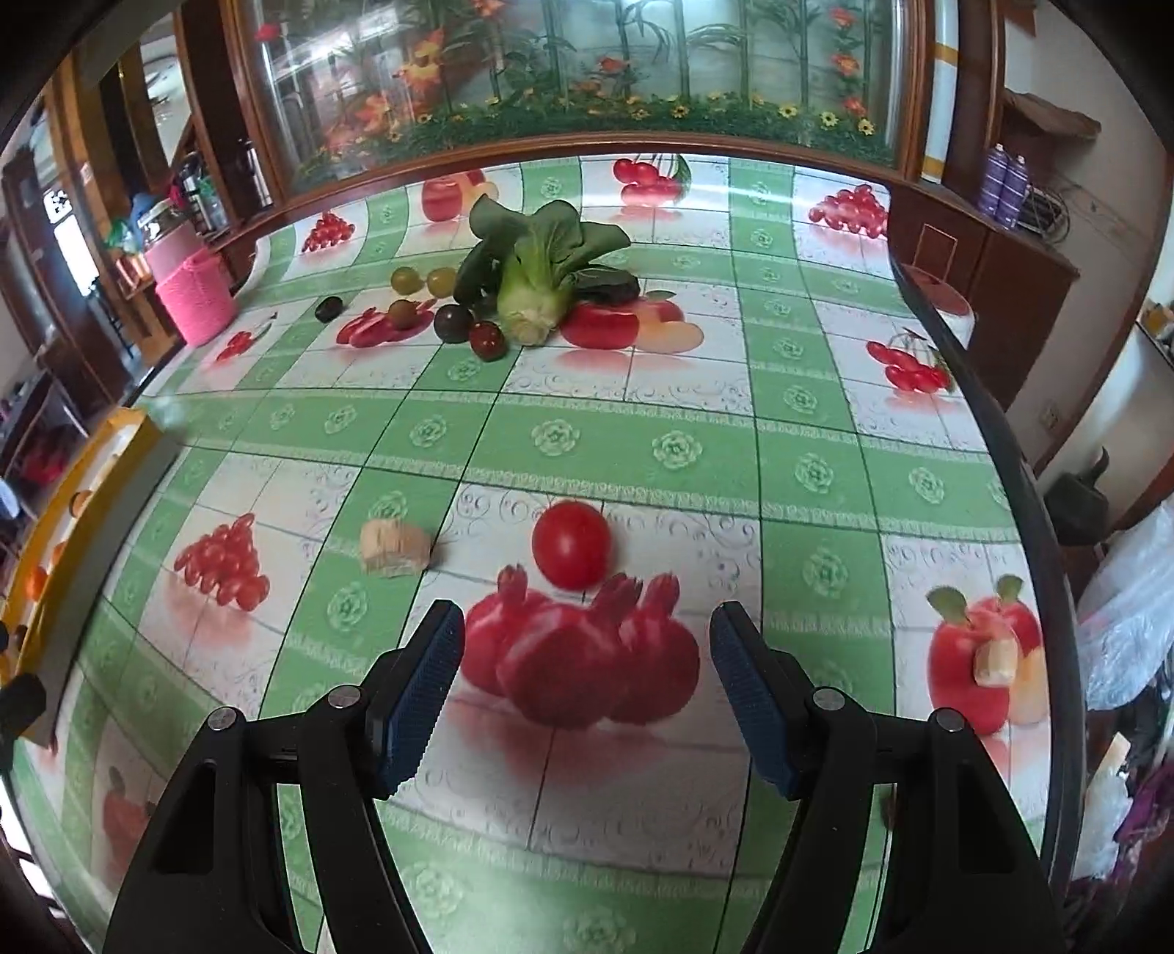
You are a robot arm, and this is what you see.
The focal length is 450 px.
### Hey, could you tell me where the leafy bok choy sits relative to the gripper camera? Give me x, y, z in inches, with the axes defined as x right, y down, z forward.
(-1.0, -5.0, 9.8)

